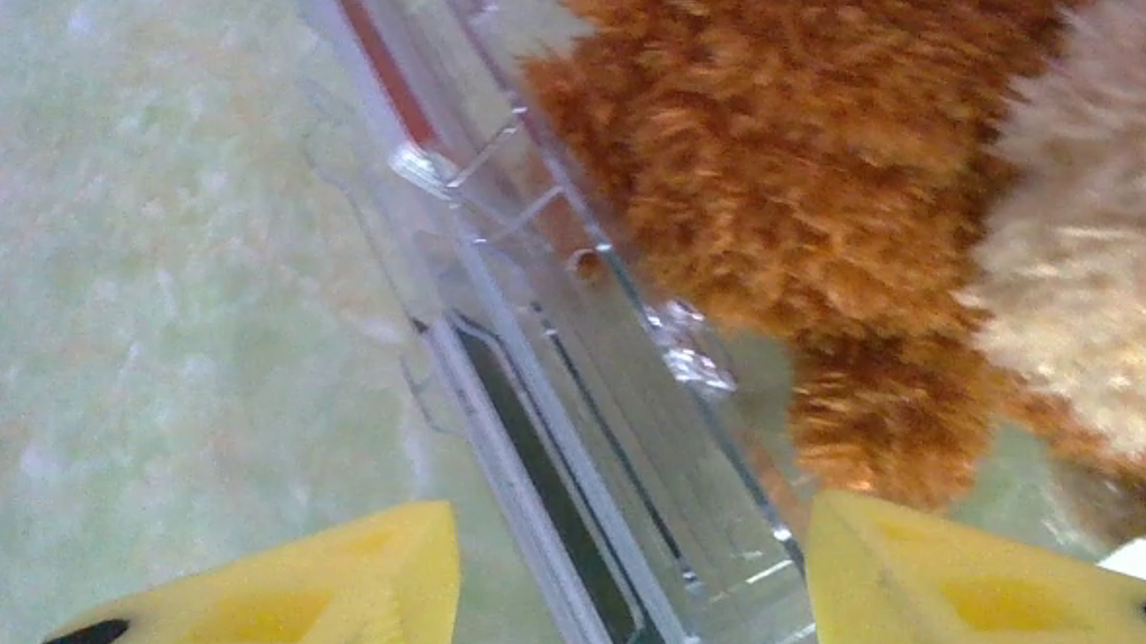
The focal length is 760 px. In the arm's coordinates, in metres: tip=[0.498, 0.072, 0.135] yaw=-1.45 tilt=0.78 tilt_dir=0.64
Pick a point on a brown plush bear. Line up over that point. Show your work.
Brown plush bear: at (827, 100)
Spot straight below the gripper: (789, 477)
Offset right in the image ≈ 0.022 m
Offset up in the image ≈ 0.064 m
Image right, in the arm's axes = (cos(yaw), sin(yaw)) = (cos(-1.45), sin(-1.45)) = (0.121, -0.993)
Image up, in the arm's axes = (-sin(yaw), cos(yaw)) = (0.993, 0.121)
Move = offset right · image right + offset up · image up = 0.022 · (0.121, -0.993) + 0.064 · (0.993, 0.121) = (0.066, -0.014) m
Goal = tip + move = (0.498, 0.072) + (0.066, -0.014) = (0.564, 0.058) m
Length of the move = √(0.066² + (-0.014)²) = 0.067 m
Lined up before moving (within 0.02 m)? 0.067 ≥ 0.02, so no
